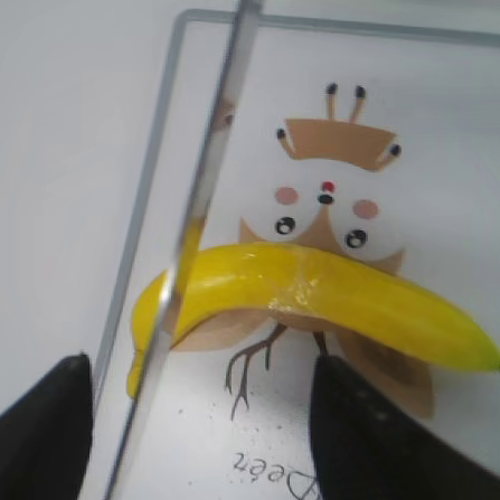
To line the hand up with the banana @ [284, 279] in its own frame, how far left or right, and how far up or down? Right by 4.4cm and down by 3.5cm.
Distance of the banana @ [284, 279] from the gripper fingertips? 15.9cm.
